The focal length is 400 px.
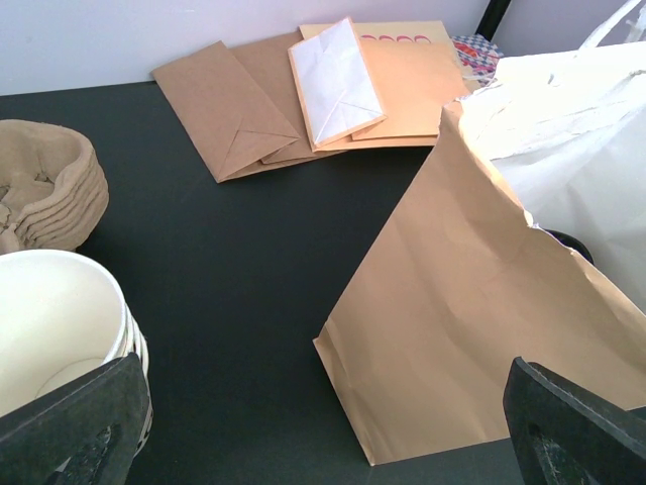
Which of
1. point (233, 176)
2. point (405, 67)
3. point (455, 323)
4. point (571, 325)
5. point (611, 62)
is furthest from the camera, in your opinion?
point (405, 67)

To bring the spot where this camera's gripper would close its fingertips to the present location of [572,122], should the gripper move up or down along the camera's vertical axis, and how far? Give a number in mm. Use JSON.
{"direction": "up", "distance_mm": 105}

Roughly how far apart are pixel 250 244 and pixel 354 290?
20.4cm

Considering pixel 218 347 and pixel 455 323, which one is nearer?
pixel 455 323

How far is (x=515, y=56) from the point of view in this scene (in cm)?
83.7

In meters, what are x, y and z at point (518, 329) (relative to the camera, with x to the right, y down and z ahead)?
(0.069, 0.030, 0.140)

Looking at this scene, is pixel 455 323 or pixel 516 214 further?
pixel 455 323

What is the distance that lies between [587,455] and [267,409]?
29.0 centimetres

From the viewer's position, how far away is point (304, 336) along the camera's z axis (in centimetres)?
36.8

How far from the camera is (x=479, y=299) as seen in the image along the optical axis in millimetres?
151

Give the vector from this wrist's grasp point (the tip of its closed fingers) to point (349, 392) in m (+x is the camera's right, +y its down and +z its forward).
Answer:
(0.019, 0.079, 0.205)

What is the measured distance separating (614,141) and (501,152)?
145mm

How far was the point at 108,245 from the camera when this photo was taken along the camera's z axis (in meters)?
0.39

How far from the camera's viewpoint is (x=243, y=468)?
0.29 m

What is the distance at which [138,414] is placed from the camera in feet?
0.30

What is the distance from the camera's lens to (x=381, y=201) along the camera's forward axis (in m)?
0.50

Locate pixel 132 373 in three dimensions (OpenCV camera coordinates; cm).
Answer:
(-4.4, 2.9, 8.9)

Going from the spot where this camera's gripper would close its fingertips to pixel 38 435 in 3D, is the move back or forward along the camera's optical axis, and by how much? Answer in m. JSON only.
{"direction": "back", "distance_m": 0.034}

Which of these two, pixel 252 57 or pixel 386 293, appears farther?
pixel 252 57

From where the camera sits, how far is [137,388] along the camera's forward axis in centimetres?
9.1

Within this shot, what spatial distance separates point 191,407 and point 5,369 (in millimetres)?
133

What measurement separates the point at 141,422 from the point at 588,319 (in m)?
0.12

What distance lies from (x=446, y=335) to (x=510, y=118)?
104mm

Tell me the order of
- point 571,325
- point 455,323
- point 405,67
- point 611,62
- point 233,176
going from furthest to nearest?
point 405,67 → point 233,176 → point 611,62 → point 455,323 → point 571,325

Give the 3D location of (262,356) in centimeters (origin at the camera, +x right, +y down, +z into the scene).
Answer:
(-5.4, 9.8, 35.0)

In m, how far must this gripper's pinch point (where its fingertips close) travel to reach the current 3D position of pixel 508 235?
0.08

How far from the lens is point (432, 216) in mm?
165
